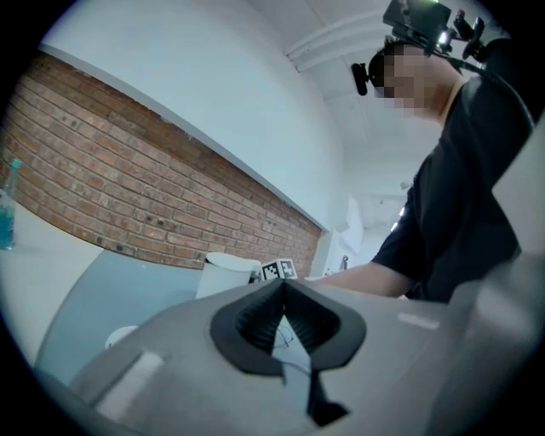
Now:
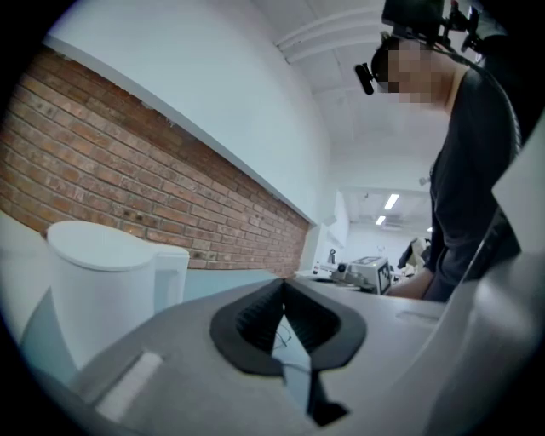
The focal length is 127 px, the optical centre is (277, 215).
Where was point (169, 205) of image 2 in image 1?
[188, 212]
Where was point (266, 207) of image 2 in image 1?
[278, 214]
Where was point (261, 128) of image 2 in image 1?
[273, 139]
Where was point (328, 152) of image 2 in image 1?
[341, 158]
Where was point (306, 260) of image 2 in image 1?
[317, 266]
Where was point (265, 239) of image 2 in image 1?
[277, 245]
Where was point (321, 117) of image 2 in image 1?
[333, 123]
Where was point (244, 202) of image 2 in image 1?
[258, 209]
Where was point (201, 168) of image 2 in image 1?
[218, 178]
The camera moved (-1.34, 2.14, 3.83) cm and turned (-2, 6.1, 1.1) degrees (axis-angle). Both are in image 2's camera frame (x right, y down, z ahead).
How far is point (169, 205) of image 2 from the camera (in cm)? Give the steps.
In image 1: (188, 212)
Lens distortion: too large to triangulate
Depth by eye ≈ 50.7 cm
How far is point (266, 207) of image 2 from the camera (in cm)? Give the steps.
In image 1: (278, 214)
Lens distortion: small
Without the rotation = (278, 214) rotated by (2, -6.1, -1.1) degrees = (264, 210)
Disparity in y = 210 − 207 = 3 px, too small to triangulate
Depth by eye ≈ 108.8 cm
